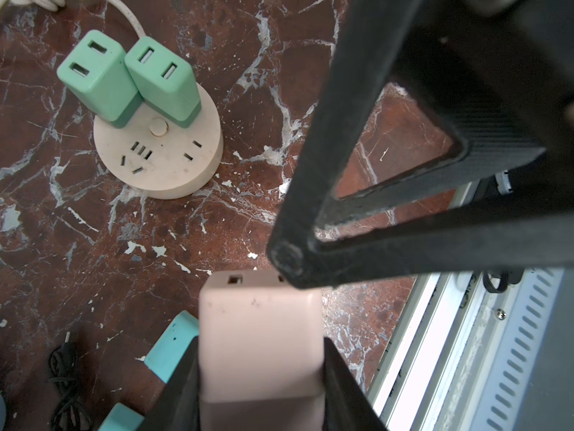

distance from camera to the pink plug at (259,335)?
7.4 cm
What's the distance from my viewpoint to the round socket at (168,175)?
18.8 cm
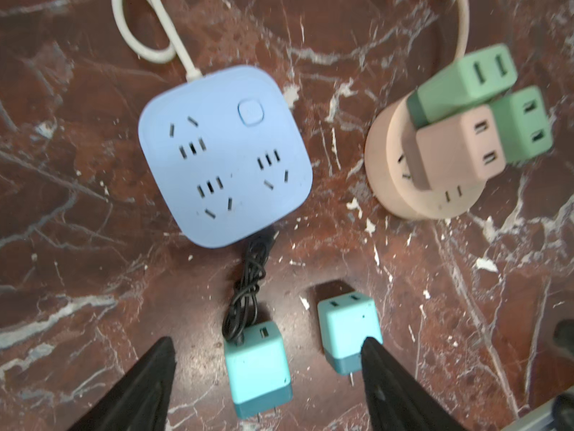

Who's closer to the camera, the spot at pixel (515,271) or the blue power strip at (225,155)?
the blue power strip at (225,155)
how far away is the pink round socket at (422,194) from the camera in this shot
19.6 cm
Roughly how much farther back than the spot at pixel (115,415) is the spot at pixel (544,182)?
21.9 cm
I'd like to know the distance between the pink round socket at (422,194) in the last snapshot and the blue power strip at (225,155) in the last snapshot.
15.2 cm
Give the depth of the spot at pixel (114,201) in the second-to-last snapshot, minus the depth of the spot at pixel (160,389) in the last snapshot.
12.4 cm
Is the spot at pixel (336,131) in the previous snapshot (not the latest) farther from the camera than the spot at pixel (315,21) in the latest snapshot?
no
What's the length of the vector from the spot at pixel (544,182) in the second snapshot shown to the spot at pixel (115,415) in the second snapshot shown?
39.1 cm
